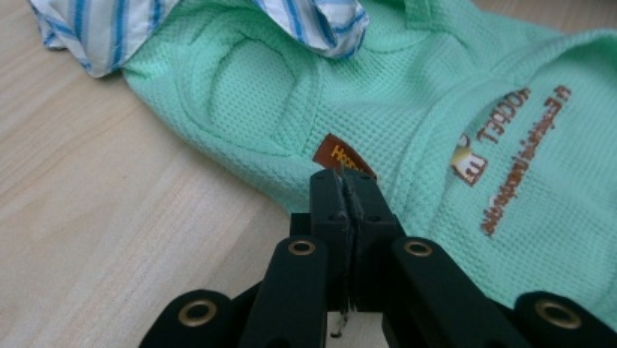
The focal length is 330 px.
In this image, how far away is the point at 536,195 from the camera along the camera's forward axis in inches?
5.52

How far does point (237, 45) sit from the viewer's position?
153mm

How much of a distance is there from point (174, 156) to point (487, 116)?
0.466 ft

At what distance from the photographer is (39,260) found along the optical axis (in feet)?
0.371

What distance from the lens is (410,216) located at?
0.332ft

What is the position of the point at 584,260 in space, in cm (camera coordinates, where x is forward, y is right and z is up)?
(13.1, 11.2, -3.5)

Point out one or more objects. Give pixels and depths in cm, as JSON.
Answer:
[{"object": "small brown label", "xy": [338, 155], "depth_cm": 11.3}, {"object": "green fabric", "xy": [457, 92], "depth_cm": 13.8}]

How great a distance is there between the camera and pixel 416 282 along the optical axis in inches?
2.37

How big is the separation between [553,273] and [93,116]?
19.8 cm

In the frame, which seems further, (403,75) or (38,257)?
(403,75)

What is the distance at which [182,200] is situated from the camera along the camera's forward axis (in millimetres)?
126

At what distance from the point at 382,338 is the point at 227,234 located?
0.217 feet

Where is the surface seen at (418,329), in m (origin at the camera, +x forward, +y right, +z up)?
(0.063, 0.021, -0.030)

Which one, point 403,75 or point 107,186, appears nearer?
point 107,186

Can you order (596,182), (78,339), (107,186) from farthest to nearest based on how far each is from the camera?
(596,182) → (107,186) → (78,339)

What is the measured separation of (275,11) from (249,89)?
34mm

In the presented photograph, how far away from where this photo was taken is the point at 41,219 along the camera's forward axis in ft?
0.388

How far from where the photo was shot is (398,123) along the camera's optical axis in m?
0.125
